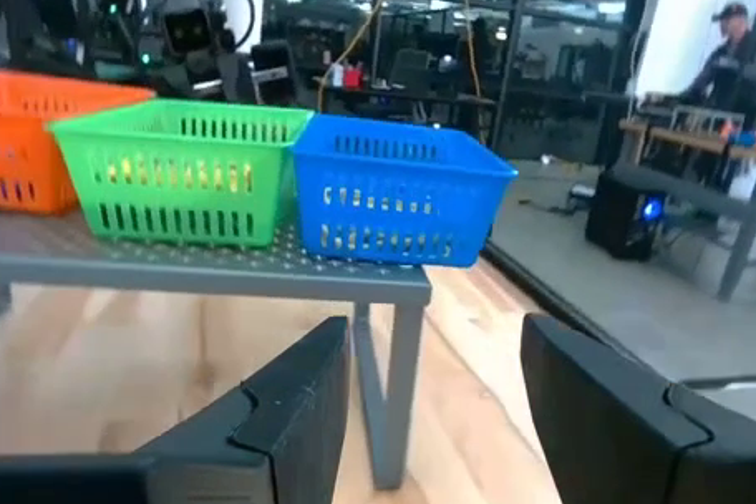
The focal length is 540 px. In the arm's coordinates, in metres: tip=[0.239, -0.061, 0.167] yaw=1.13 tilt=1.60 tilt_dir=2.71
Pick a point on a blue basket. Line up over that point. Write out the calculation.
Blue basket: at (397, 199)
Spot straight below the gripper: below the image
Error right in the image ≈ -0.011 m
Error up in the image ≈ 0.162 m
Image right, in the arm's axes = (cos(yaw), sin(yaw)) = (cos(1.13), sin(1.13)) = (0.427, 0.904)
Image up, in the arm's axes = (-sin(yaw), cos(yaw)) = (-0.904, 0.427)
Move = error right × image right + error up × image up = -0.011 × (0.427, 0.904) + 0.162 × (-0.904, 0.427) = (-0.151, 0.059) m
Goal = tip + move = (0.239, -0.061) + (-0.151, 0.059) = (0.088, -0.002) m
Length of the move = √((-0.151)² + 0.059²) = 0.162 m
Lined up before moving (within 0.02 m)? 0.162 ≥ 0.02, so no
